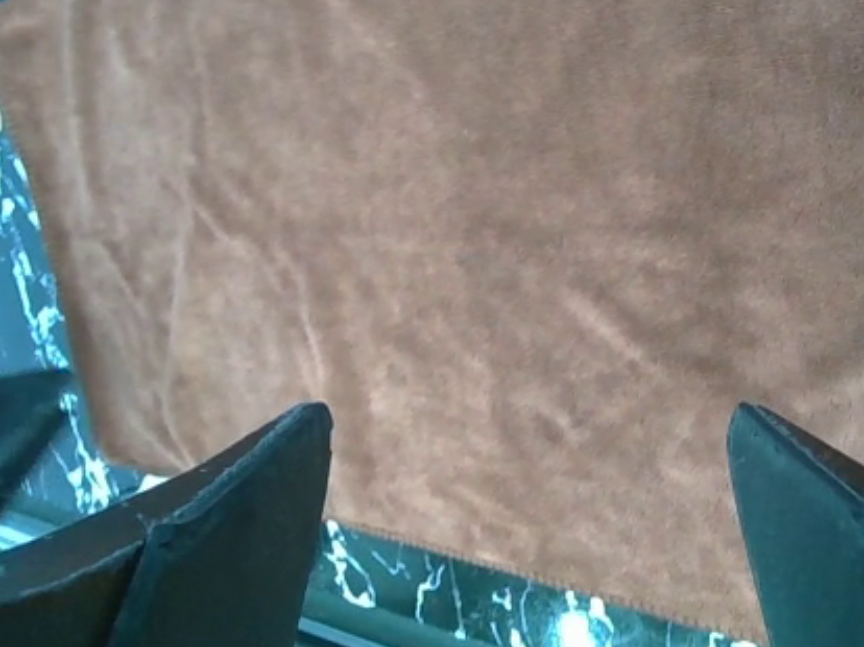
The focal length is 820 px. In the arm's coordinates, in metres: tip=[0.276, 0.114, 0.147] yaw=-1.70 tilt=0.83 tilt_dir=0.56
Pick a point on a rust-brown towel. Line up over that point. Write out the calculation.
Rust-brown towel: pixel (539, 134)
Spot straight below the gripper: (776, 284)
Gap right in the picture ≈ -0.087 m
Gap up in the picture ≈ 0.044 m
Picture right, in the arm's axes = (cos(yaw), sin(yaw)) = (cos(-1.70), sin(-1.70)) = (-0.129, -0.992)
Picture up, in the arm's axes = (-sin(yaw), cos(yaw)) = (0.992, -0.129)
Move = gap right × picture right + gap up × picture up = -0.087 × (-0.129, -0.992) + 0.044 × (0.992, -0.129) = (0.055, 0.081) m
Target = tip + move = (0.276, 0.114) + (0.055, 0.081) = (0.331, 0.195) m
Length of the move = √(0.055² + 0.081²) = 0.098 m
Lined up before the move (within 0.02 m)? 0.098 ≥ 0.02, so no
